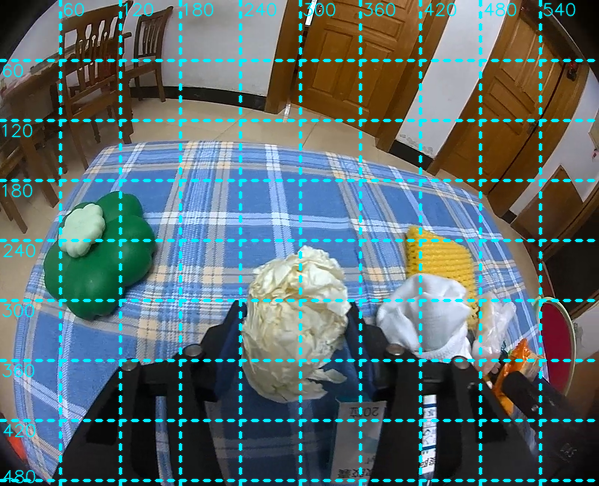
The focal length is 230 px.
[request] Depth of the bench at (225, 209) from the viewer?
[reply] 16.9 cm
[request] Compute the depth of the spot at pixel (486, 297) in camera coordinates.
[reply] 14.7 cm
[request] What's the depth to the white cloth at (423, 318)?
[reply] 10.7 cm
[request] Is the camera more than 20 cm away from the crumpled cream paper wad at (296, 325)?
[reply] no
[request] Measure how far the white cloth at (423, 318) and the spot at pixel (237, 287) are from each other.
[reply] 10.9 cm
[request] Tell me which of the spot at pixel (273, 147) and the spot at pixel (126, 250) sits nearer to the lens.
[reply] the spot at pixel (126, 250)
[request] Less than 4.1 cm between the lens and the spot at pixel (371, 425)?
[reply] no
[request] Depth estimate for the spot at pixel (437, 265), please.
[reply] 15.8 cm
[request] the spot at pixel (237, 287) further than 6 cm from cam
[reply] yes
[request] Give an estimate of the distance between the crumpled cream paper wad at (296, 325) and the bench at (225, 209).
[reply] 11.3 cm
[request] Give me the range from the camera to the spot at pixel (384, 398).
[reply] 6.4 cm
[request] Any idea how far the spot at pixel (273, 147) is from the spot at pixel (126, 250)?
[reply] 18.1 cm
